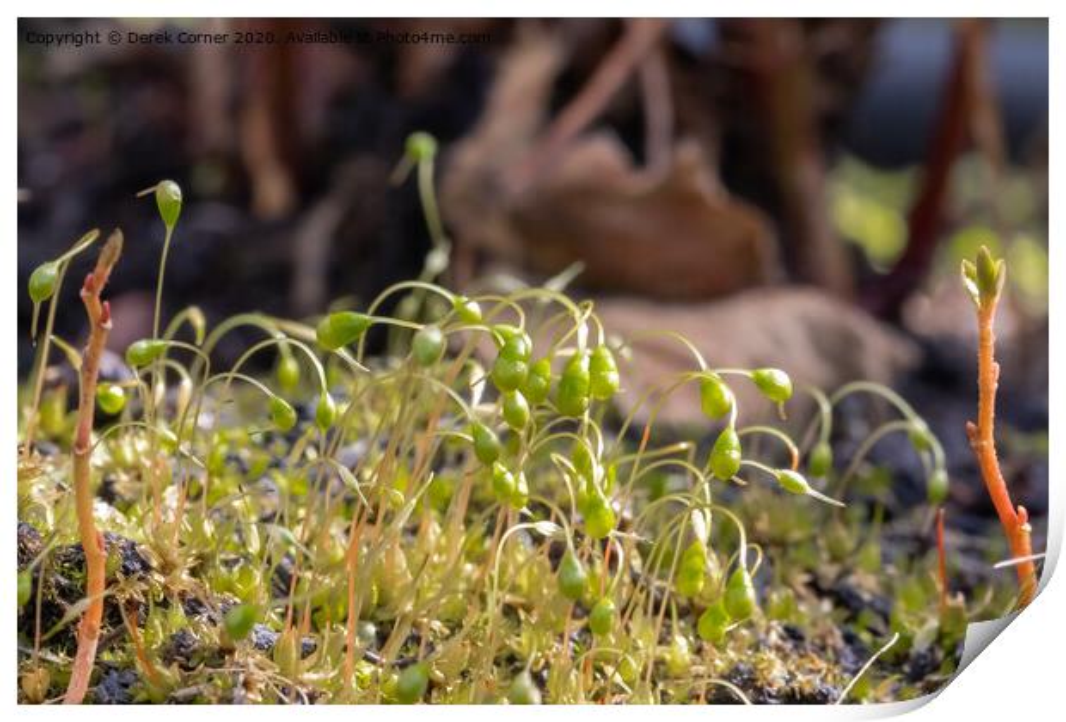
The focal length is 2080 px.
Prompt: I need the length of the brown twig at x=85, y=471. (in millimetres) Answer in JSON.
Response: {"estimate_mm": 22}

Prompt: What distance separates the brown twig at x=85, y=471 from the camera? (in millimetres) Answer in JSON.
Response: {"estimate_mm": 95}

